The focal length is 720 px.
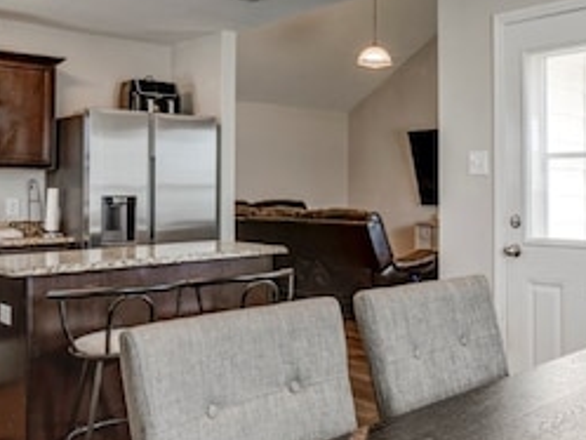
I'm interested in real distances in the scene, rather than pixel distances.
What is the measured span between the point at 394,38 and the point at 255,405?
7410mm

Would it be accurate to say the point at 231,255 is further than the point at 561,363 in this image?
Yes

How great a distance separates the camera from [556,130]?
3.06 meters

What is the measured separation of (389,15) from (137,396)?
23.2ft

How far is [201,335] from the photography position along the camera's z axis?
51.8 inches

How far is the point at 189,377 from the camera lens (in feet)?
4.19

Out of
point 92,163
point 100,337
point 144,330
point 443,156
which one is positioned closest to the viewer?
point 144,330

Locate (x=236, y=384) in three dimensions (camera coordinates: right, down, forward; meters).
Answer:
(-0.09, 0.28, 1.33)

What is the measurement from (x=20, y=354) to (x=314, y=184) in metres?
6.60

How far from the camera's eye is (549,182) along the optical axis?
10.2ft

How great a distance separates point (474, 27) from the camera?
3397 millimetres

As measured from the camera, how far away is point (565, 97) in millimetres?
3018

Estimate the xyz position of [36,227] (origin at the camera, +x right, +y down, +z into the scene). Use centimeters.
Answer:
(-172, 3, 545)

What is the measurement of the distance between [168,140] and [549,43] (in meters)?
3.00

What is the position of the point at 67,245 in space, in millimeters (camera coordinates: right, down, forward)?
(-1396, 146, 4998)

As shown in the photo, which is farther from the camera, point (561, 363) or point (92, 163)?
point (92, 163)

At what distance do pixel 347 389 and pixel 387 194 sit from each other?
7.90 metres

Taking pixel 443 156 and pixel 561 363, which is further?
pixel 443 156

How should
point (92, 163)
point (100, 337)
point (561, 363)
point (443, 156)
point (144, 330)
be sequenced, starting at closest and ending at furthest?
point (144, 330)
point (561, 363)
point (100, 337)
point (443, 156)
point (92, 163)

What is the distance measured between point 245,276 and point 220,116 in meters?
2.38

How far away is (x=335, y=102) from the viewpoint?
947 centimetres

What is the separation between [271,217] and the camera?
6669 mm

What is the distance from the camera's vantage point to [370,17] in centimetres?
776
